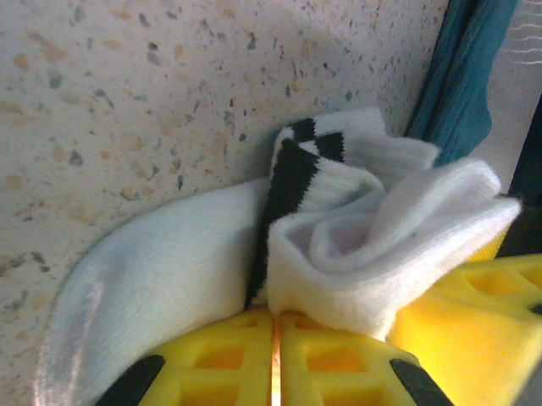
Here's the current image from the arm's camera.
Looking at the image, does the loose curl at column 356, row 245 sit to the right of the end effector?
Yep.
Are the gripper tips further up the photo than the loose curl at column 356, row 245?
Nope.
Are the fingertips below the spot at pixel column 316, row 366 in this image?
Nope.
